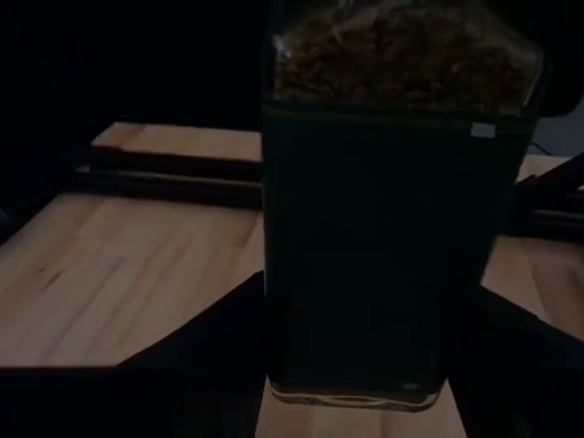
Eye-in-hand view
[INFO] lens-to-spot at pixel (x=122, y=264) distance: 388 millimetres
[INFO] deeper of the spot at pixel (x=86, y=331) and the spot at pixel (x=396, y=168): the spot at pixel (x=86, y=331)
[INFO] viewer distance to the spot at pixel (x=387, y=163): 62 millimetres
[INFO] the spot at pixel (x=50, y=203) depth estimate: 471 millimetres
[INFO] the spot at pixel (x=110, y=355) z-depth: 309 millimetres
